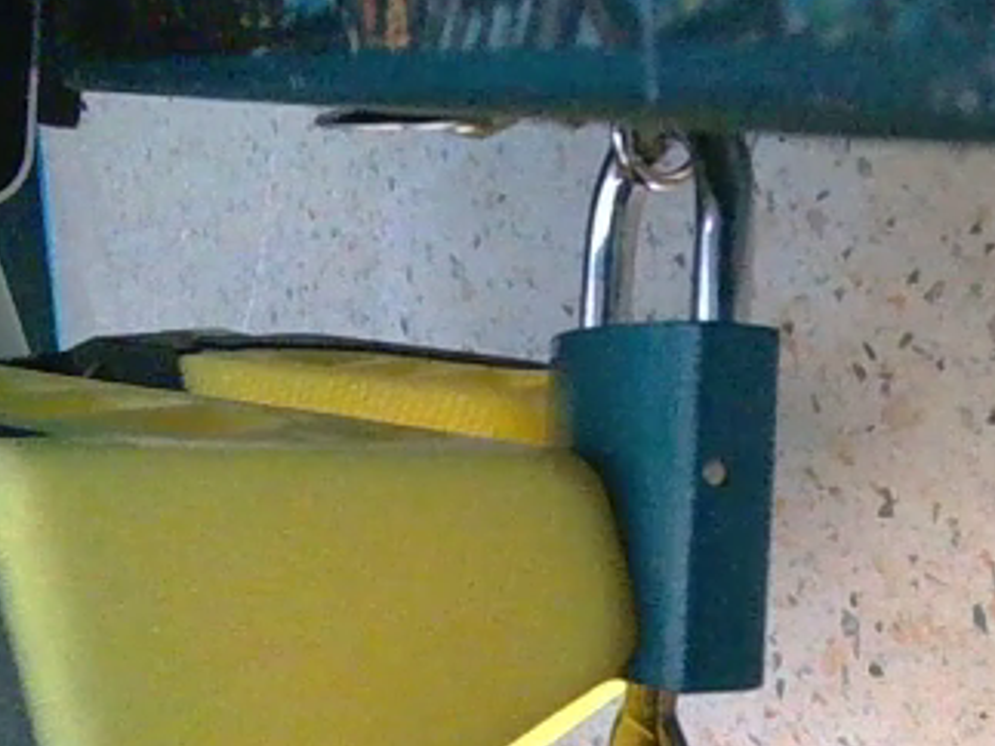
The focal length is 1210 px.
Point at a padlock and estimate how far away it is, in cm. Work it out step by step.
Position in the image: (673, 399)
Endpoints: (562, 414), (774, 414)
Span in pixels = 774 - 562 = 212 px
Real span ≈ 1.6 cm
Distance from the camera = focal length * real span / span in pixels = 1210 * 1.6 / 212 = 9.1 cm
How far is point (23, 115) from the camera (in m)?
0.136
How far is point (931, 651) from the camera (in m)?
0.140
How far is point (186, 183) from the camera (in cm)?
36.3
